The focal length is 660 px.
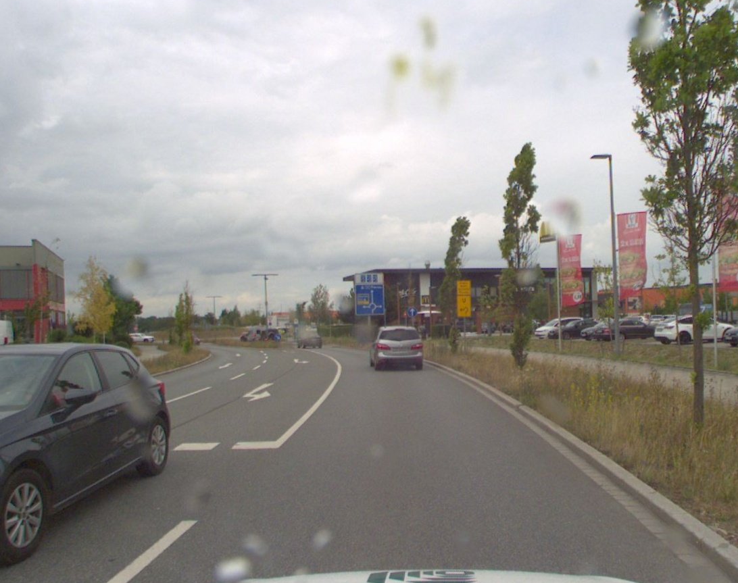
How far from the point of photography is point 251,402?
1369cm

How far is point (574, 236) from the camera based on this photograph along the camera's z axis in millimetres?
36690

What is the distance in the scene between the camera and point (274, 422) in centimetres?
1077

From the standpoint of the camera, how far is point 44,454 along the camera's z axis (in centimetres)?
476

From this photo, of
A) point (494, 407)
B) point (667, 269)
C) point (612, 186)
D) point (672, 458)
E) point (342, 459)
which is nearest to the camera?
point (672, 458)

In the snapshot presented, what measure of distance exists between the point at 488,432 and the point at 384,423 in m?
1.77

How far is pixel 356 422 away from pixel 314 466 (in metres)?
3.25

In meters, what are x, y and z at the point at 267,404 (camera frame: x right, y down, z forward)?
(-2.01, 2.26, 13.27)

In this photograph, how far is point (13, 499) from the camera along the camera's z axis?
4.44m

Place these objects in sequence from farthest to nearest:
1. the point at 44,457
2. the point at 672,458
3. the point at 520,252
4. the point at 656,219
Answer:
the point at 520,252
the point at 656,219
the point at 672,458
the point at 44,457

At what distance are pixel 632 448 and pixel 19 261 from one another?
270 ft

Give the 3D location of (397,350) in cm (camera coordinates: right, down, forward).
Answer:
(106, 208, 2292)

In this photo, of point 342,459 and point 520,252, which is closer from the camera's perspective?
point 342,459

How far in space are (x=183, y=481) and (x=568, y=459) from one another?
163 inches

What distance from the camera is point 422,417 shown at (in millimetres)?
10797

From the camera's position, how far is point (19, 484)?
445 cm

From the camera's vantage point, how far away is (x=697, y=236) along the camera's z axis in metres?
7.67

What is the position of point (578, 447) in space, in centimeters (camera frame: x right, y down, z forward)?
(248, 182, 748)

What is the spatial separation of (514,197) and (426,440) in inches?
460

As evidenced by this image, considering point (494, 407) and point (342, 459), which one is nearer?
point (342, 459)

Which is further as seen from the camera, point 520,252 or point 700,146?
point 520,252

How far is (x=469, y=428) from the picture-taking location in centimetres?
946

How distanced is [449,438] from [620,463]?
277cm
